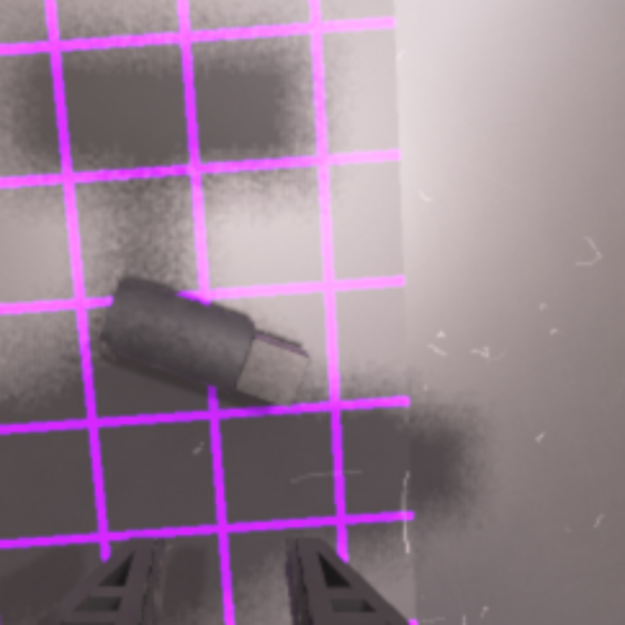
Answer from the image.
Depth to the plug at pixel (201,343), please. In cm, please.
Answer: 19.4 cm
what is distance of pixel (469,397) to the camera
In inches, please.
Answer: 8.9 in
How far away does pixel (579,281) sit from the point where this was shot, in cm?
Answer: 22.2 cm
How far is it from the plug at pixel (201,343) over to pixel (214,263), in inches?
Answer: 0.9 in
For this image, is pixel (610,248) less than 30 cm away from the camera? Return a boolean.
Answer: True
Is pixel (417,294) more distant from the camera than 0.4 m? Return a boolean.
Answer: False
